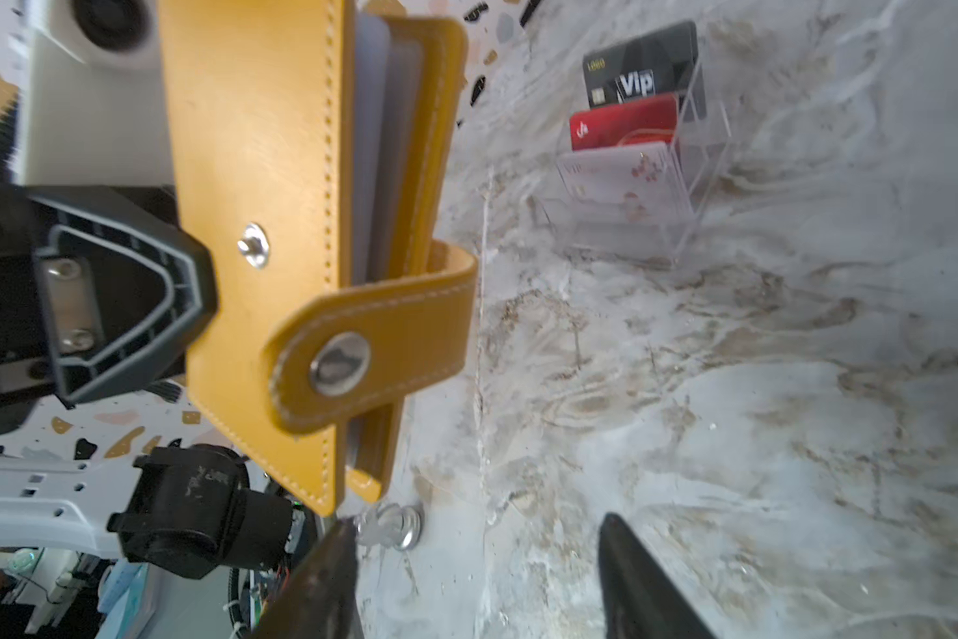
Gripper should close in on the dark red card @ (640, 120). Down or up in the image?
Up.
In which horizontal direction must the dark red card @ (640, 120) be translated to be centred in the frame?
Left.
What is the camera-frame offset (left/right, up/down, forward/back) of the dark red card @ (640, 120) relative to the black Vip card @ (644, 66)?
6 mm left; 36 mm down; 7 mm back.
